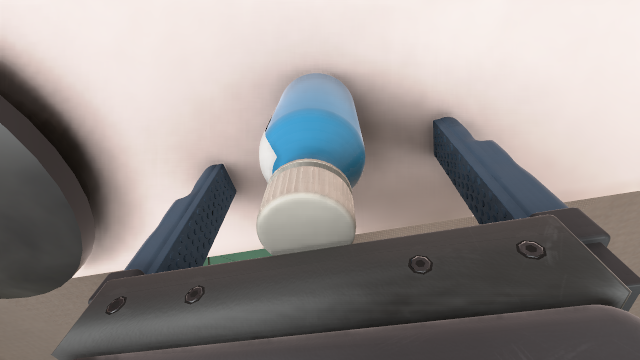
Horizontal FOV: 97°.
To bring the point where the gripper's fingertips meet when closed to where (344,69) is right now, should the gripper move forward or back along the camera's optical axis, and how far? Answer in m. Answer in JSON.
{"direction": "back", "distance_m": 0.025}

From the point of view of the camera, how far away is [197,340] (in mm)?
56

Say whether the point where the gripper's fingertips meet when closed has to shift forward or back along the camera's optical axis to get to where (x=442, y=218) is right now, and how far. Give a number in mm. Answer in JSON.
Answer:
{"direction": "forward", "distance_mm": 25}

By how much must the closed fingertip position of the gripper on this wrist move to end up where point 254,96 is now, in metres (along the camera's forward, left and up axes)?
(-0.018, 0.035, 0.028)

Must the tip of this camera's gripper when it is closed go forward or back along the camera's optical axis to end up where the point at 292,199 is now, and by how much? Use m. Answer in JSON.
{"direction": "back", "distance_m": 0.091}

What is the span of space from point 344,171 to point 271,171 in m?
0.023

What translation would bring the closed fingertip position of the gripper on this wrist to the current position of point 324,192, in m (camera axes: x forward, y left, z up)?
(-0.090, 0.002, -0.014)

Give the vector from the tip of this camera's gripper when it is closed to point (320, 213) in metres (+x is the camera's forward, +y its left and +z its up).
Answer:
(-0.089, 0.003, -0.019)

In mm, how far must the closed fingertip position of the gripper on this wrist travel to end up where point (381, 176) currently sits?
33

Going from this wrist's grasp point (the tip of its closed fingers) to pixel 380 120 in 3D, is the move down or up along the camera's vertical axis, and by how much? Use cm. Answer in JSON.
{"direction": "up", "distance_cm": 1.8}

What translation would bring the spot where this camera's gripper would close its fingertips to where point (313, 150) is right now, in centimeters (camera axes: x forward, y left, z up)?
(-7.2, 0.5, -0.3)

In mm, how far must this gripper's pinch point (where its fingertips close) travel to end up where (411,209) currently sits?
62

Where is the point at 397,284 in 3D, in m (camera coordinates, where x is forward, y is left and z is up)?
(0.055, -0.015, -0.020)

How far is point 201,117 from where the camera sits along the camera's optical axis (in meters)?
0.141

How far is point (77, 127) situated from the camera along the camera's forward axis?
0.477 feet

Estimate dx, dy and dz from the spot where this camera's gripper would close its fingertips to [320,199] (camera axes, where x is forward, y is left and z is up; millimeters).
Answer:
(-91, 3, -16)

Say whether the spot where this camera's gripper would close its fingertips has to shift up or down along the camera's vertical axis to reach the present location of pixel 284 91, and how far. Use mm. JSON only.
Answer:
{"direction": "up", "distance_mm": 28}

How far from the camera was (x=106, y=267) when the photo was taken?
0.688 ft

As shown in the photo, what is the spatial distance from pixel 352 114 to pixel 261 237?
0.183ft

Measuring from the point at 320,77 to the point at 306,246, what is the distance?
78 mm
